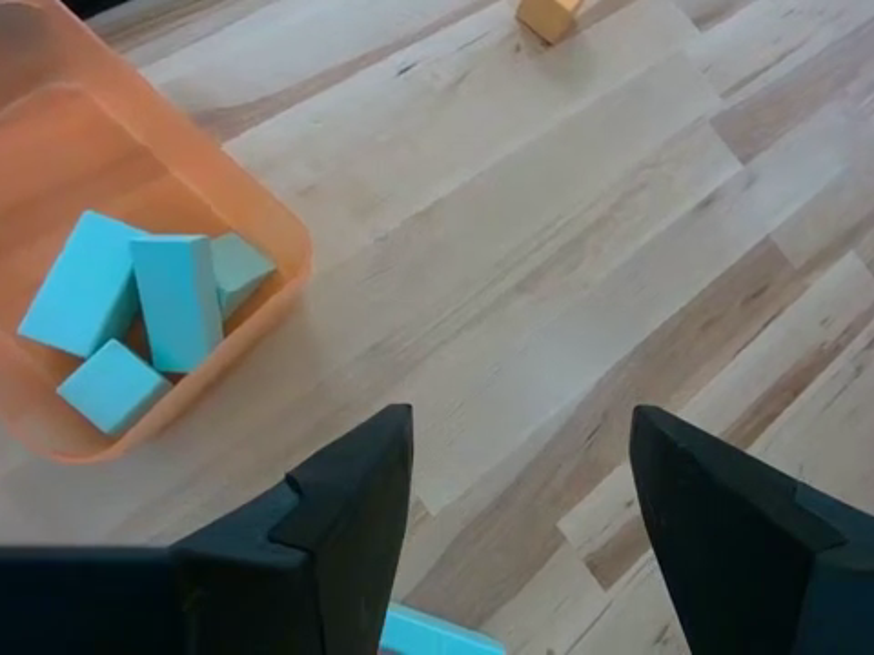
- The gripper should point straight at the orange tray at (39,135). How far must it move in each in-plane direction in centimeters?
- 23 centimeters left; 5 centimeters up
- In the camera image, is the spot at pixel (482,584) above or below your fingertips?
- below
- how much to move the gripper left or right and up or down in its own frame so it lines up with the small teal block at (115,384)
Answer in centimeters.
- 16 centimeters left; 5 centimeters down
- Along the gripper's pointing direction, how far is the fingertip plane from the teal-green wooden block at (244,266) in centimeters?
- 18 centimeters
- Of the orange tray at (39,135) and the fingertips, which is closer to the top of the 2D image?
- the orange tray at (39,135)
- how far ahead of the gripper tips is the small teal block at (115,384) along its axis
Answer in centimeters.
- 13 centimeters
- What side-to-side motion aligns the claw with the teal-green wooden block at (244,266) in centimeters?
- 12 centimeters left
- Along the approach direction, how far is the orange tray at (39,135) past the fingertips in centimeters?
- 21 centimeters
